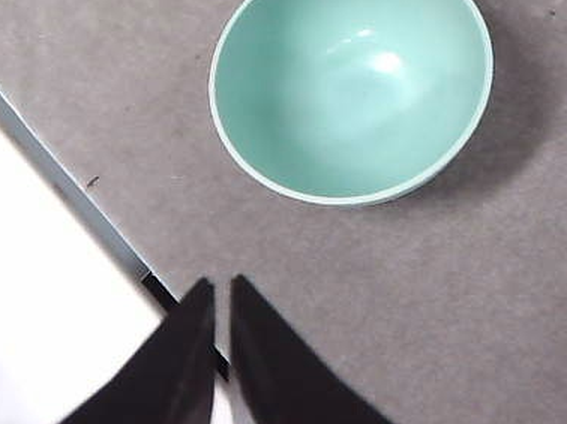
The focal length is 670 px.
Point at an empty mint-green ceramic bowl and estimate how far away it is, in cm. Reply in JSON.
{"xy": [354, 75], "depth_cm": 34.4}
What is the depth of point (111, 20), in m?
0.410
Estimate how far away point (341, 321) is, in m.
0.308
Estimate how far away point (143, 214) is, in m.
0.359
